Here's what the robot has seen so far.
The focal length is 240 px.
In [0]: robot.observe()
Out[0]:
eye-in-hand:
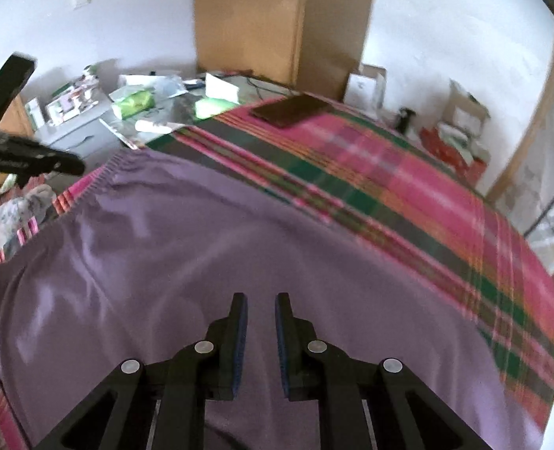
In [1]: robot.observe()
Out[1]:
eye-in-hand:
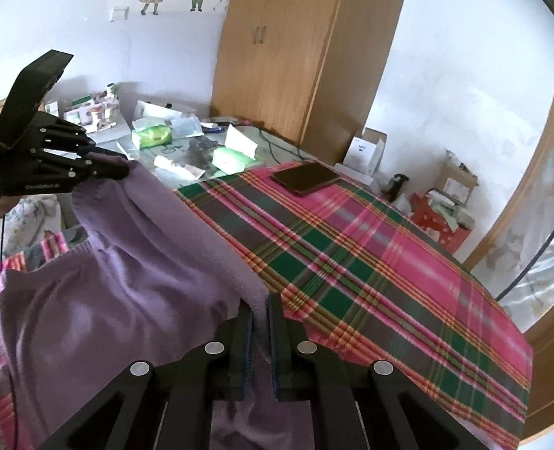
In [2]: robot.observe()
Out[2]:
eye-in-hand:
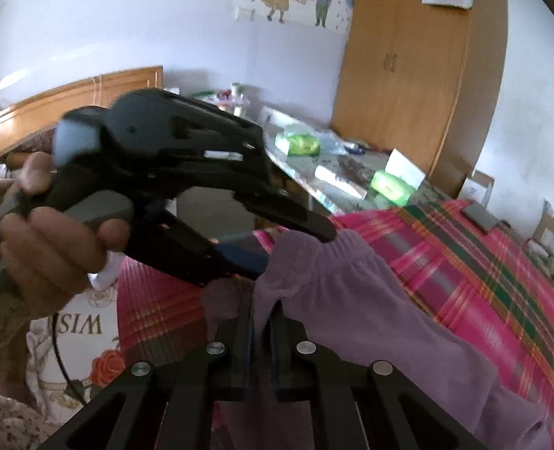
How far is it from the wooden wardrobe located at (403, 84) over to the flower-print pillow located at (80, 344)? 151.0 centimetres
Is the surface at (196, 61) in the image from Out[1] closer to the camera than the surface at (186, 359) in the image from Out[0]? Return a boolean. False
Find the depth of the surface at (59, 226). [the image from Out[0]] 19.6 centimetres
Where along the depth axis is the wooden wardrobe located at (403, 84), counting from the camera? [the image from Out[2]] 91.5 centimetres
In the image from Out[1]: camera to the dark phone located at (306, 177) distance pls 48.5 centimetres
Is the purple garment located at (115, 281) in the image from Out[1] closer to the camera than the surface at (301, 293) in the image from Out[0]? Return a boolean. False
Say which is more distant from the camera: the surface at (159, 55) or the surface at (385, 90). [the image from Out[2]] The surface at (385, 90)
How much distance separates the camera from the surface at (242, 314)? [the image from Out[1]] 10.2 centimetres
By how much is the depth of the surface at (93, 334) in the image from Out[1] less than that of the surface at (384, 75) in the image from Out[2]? 83.3 centimetres
